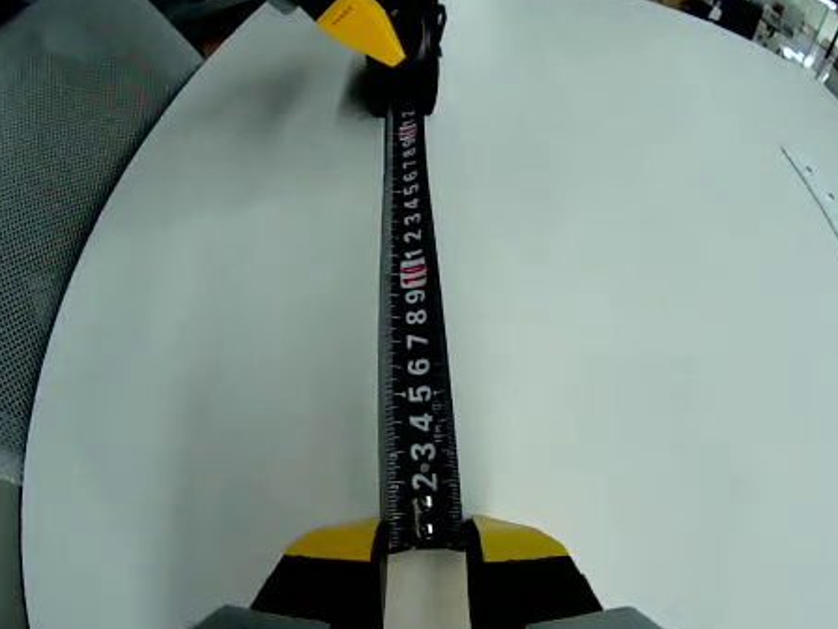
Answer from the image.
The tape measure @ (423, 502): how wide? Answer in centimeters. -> Approx. 2 centimeters
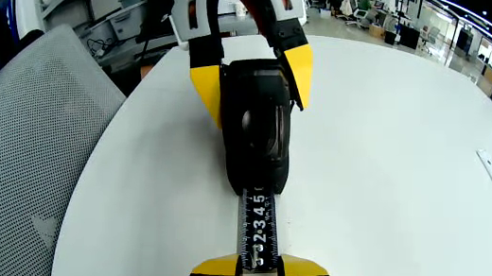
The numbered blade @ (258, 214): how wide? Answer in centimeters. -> Approx. 2 centimeters
